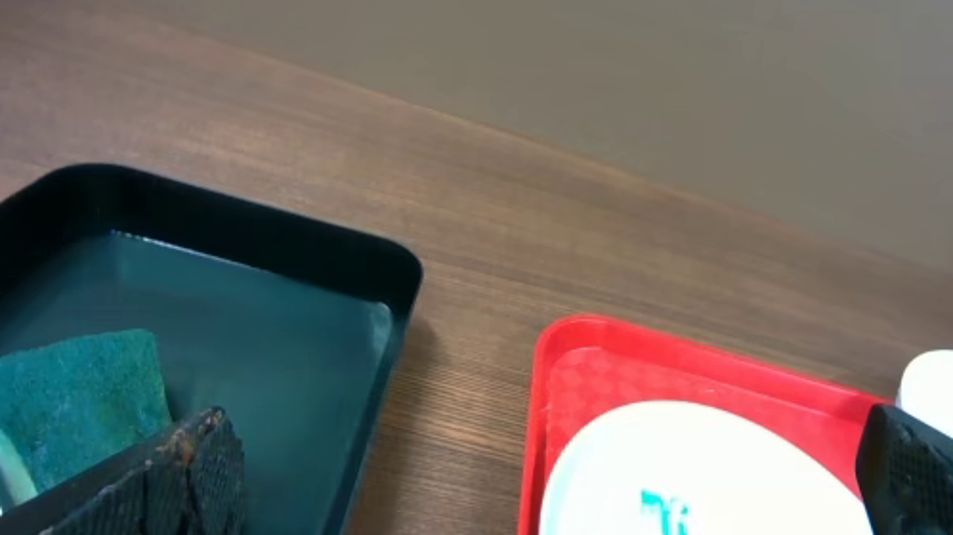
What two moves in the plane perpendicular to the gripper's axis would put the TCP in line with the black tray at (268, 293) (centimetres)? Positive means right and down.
(-15.2, 10.8)

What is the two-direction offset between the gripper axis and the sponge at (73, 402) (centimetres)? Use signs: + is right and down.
(-16.7, 7.9)

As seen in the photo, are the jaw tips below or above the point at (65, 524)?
above

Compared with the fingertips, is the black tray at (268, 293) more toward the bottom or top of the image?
top

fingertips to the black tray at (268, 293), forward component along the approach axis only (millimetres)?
208

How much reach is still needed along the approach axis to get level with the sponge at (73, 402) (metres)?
0.093

